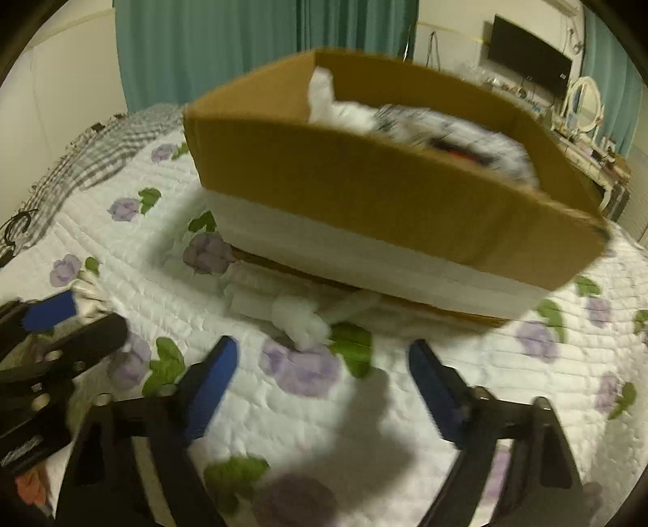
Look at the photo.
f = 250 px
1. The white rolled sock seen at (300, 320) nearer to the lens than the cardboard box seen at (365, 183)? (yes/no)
no
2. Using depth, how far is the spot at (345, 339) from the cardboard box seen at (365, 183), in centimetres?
approx. 9.3 centimetres
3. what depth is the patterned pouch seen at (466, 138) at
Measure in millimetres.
approx. 113 millimetres
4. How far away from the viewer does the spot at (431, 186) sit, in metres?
approx. 0.071 metres
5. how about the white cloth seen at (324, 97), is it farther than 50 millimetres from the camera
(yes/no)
yes
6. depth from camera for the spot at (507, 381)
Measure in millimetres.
approx. 118 millimetres
